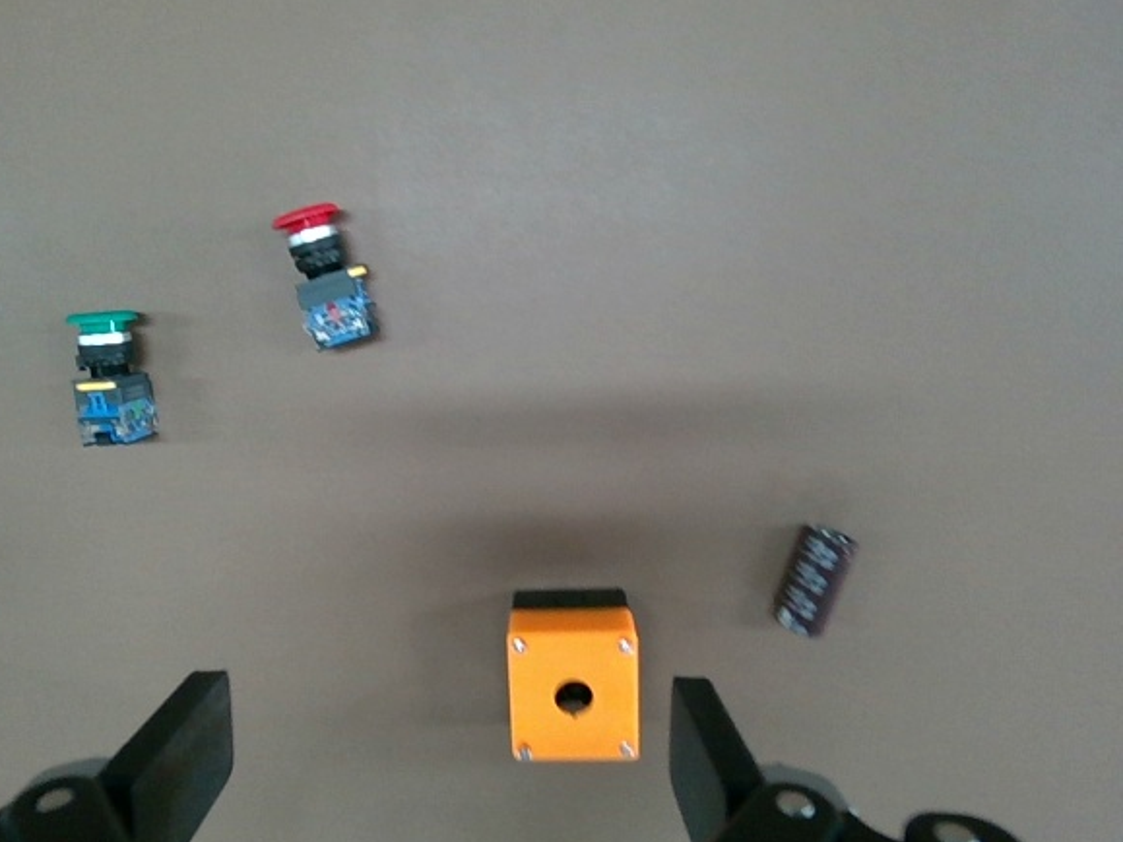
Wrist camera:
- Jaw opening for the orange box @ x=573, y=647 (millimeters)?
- In reality, the orange box @ x=573, y=647 is 72mm wide.
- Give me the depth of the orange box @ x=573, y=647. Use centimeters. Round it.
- The camera is separated from the orange box @ x=573, y=647 by 42cm.
